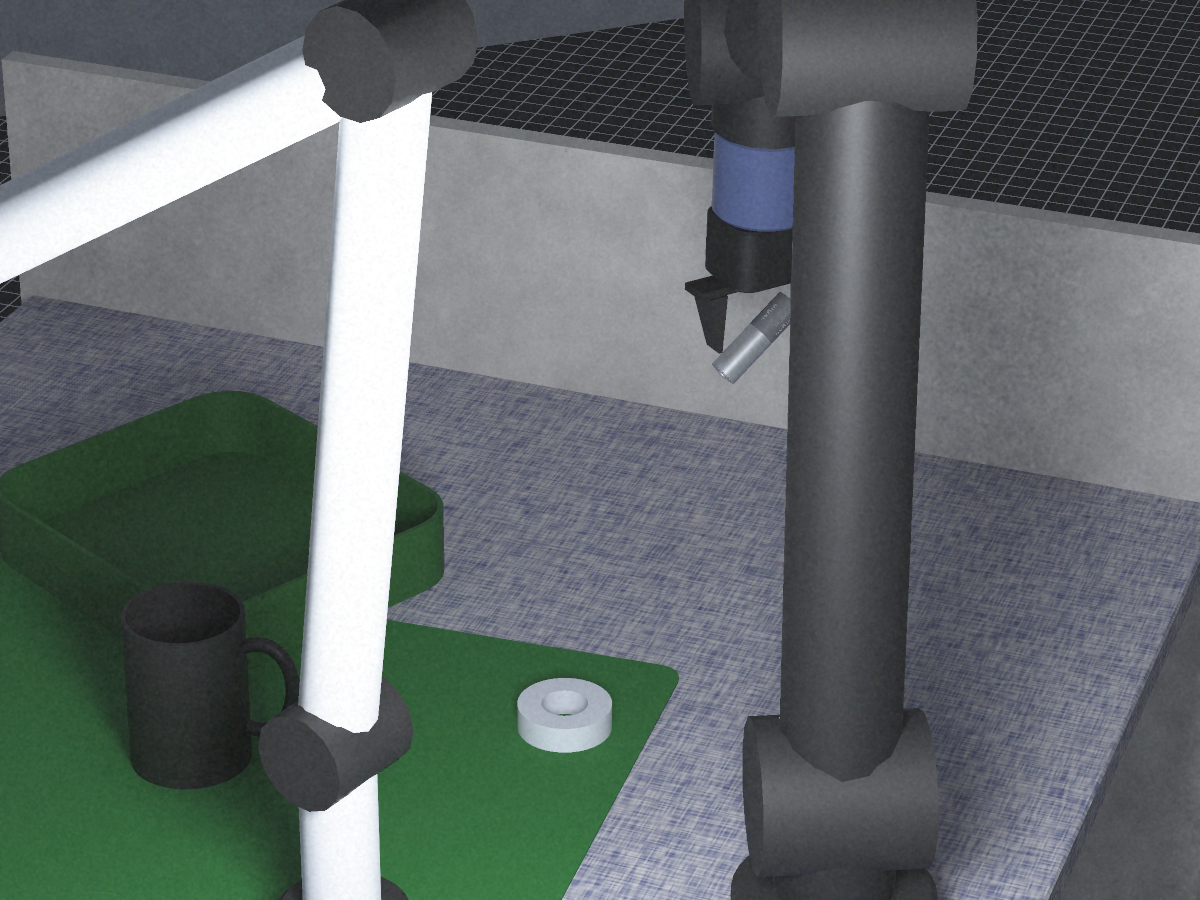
Q: Tell me: the bin at 195,515 or the mug at 192,684, which is nearer the camera? Answer in a sentence.
A: The mug is closest.
Q: Tell me: the battery at 754,339 or the spot at pixel 1121,85, which is nearer the camera? Answer in a sentence.
A: The battery at 754,339 is closest.
Q: Tell me: the spot at pixel 1108,629 or the spot at pixel 782,700, which is nearer the camera? Answer in a sentence.
A: The spot at pixel 782,700 is closest.
Q: Tell me: the spot at pixel 229,656 or the spot at pixel 267,462, which is nearer the camera? Answer in a sentence.
A: The spot at pixel 229,656 is closest.
Q: What's the distance to the spot at pixel 761,698 from the camera position? Answer in a sentence.
A: It's 8.0 feet away.
Q: Checking: how far is the spot at pixel 212,578 from my camera right now? Answer in a sentence.
A: That's 8.5 feet.
